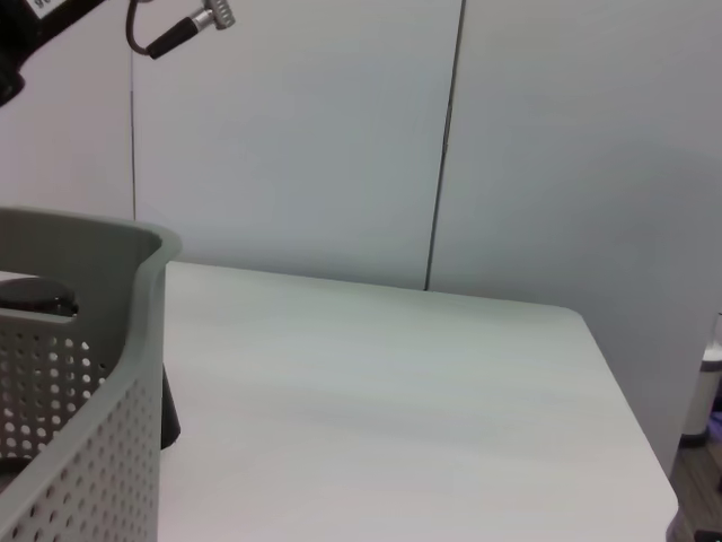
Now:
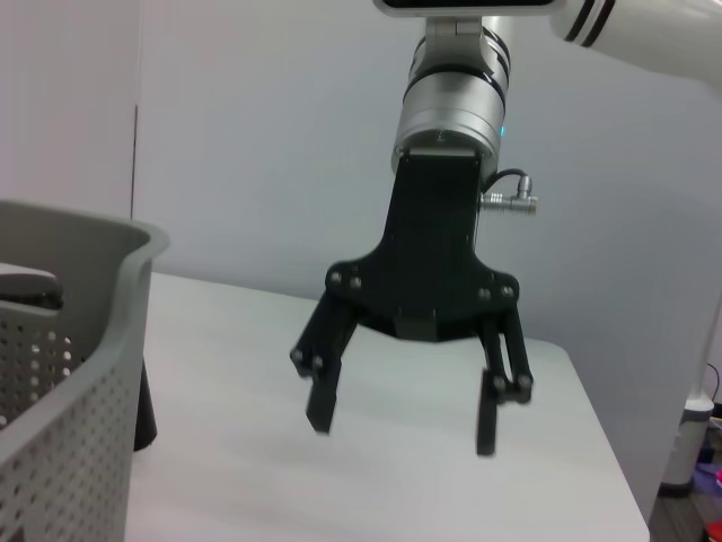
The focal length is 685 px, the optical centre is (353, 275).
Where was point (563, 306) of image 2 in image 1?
[576, 270]
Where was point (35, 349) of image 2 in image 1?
[53, 357]
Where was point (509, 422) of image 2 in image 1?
[530, 393]
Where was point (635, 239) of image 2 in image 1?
[647, 198]
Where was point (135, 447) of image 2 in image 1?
[162, 446]
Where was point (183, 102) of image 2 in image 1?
[178, 85]
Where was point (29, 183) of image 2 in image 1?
[29, 178]
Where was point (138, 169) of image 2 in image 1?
[138, 157]
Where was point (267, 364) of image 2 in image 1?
[284, 348]
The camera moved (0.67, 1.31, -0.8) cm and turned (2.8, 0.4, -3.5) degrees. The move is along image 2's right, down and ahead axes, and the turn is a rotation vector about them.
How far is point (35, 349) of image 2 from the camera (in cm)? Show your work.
Same point in image 1: (53, 357)
Lens distortion: small
With the camera's turn undone = (53, 357) rotated by (-2.8, -0.4, 3.5) degrees = (40, 373)
Disparity in y = 373 - 349 = 24 px
Pixels from centre = 373 - 275 = 98 px
Depth = (focal length × move down - pixels from centre × move ahead) / disparity = (685 × 1.31 - 98 × (-0.8)) / 24 = (897.35 - (-78.4)) / 24 = 975.75 / 24 = 40.7 cm
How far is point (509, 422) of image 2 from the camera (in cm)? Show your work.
Same point in image 1: (530, 393)
Lens distortion: small
With the camera's turn undone = (530, 393) rotated by (-2.8, -0.4, 3.5) degrees = (518, 438)
Disparity in y = 438 - 422 = 16 px
Pixels from centre = 438 - 275 = 163 px
Depth = (focal length × move down - pixels from centre × move ahead) / disparity = (685 × 1.31 - 163 × (-0.8)) / 16 = (897.35 - (-130.4)) / 16 = 1027.75 / 16 = 64.2 cm
